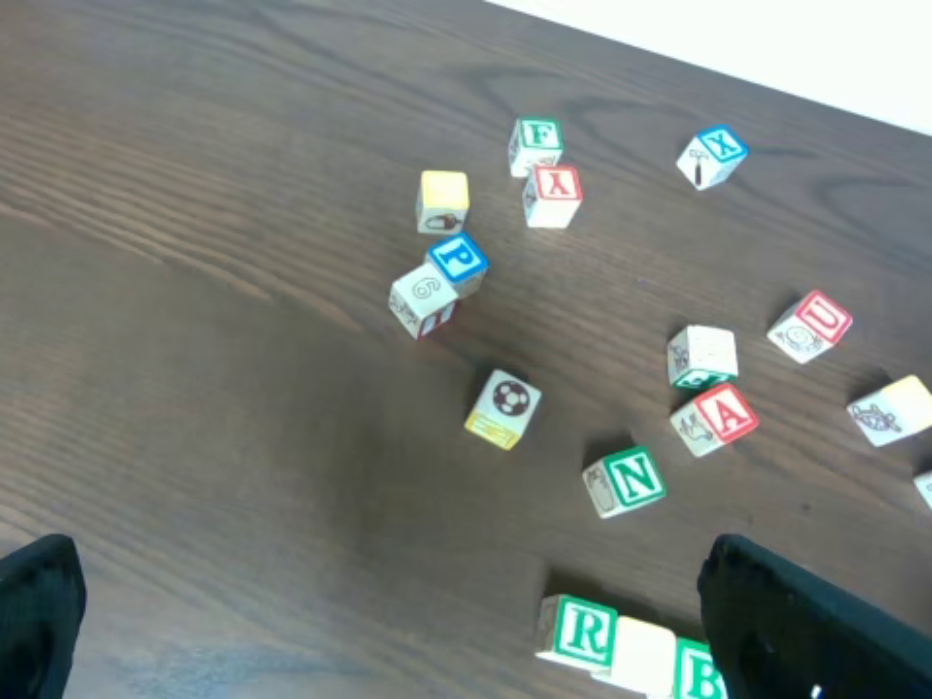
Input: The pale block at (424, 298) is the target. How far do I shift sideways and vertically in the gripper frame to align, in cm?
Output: right by 2.2 centimetres; down by 6.7 centimetres
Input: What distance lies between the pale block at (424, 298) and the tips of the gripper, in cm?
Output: 29.3 centimetres
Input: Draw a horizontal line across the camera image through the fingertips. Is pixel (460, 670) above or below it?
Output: below
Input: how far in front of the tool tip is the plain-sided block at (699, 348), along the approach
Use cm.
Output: 27.4 centimetres
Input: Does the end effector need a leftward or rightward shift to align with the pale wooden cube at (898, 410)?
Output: right
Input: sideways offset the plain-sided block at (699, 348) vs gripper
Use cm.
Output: right by 19.0 centimetres
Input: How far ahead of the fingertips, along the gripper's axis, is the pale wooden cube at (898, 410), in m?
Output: 0.253 metres
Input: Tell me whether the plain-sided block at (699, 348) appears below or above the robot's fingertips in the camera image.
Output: above
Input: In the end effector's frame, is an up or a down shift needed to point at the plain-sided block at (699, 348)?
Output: down
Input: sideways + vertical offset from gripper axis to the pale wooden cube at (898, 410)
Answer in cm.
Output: right by 30.9 centimetres; down by 12.7 centimetres
